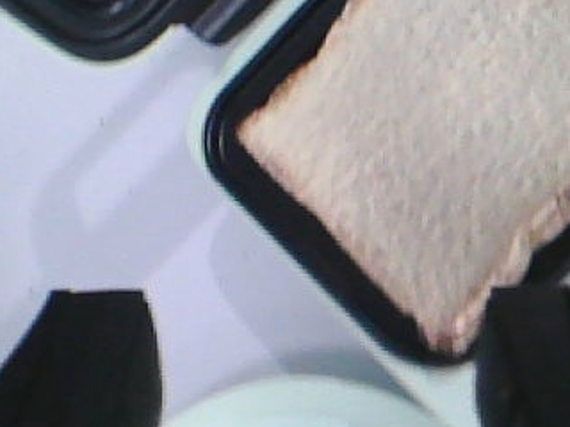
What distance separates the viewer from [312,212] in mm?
291

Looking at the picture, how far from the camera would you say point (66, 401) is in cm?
9.2

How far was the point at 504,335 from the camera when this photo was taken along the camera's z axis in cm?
10.0

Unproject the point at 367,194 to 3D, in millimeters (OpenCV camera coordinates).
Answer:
(25, -6, 267)

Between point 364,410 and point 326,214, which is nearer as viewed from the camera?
point 326,214

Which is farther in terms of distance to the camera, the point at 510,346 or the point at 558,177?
the point at 558,177

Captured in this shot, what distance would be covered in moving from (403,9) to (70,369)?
18.7cm

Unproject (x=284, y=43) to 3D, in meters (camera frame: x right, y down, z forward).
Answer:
(0.000, -0.062, 0.318)

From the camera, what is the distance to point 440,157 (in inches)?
10.08

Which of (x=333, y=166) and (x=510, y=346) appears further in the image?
(x=333, y=166)

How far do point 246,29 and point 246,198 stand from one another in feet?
0.225

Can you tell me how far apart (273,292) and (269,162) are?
0.264 ft

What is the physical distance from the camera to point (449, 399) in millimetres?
257

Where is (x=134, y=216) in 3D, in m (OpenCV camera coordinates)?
(-0.067, 0.001, 0.393)

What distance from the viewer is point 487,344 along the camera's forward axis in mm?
105

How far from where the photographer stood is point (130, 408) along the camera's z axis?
0.323 feet

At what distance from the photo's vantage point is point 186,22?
1.018ft

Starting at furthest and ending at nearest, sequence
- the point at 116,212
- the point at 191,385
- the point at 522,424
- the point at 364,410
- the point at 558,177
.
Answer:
the point at 116,212 > the point at 191,385 > the point at 364,410 > the point at 558,177 > the point at 522,424

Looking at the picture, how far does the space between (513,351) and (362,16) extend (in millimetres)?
186

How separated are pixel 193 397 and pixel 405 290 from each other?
133 mm

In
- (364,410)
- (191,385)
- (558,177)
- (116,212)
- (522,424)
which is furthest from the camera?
(116,212)

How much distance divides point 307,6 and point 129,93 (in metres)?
0.131

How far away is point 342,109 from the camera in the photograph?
27.7 centimetres
